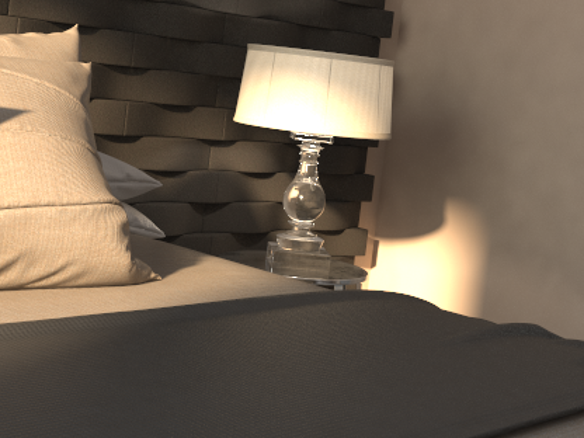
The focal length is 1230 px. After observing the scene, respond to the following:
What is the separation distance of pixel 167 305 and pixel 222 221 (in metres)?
1.83

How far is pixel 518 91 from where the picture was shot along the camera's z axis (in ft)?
13.9

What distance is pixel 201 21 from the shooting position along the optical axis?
12.2ft

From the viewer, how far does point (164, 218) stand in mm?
3751

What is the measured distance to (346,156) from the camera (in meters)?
4.34

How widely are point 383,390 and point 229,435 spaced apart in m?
0.33

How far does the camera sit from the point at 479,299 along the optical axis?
4.38 m

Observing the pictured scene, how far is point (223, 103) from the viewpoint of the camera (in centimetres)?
391

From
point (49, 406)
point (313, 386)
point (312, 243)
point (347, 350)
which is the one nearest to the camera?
point (49, 406)

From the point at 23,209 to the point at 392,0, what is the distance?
107 inches

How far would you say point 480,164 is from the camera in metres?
4.36

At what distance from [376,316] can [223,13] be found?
1.91 m

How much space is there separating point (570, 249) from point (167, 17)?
155 cm

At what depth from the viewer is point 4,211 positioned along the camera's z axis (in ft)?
6.73

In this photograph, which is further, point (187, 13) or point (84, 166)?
point (187, 13)

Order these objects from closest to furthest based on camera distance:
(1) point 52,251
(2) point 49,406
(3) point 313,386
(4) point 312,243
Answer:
1. (2) point 49,406
2. (3) point 313,386
3. (1) point 52,251
4. (4) point 312,243

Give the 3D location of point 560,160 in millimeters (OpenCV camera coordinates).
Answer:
(912, -197, 4142)

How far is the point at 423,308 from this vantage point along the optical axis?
2346 mm

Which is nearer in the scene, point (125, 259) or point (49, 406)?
point (49, 406)

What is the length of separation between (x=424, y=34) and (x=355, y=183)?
24.3 inches

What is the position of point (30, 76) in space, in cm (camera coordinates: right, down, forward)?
(-47, -26, 226)

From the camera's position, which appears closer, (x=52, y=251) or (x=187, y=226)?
(x=52, y=251)

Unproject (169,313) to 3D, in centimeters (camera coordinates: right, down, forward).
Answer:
(-19, 15, 196)
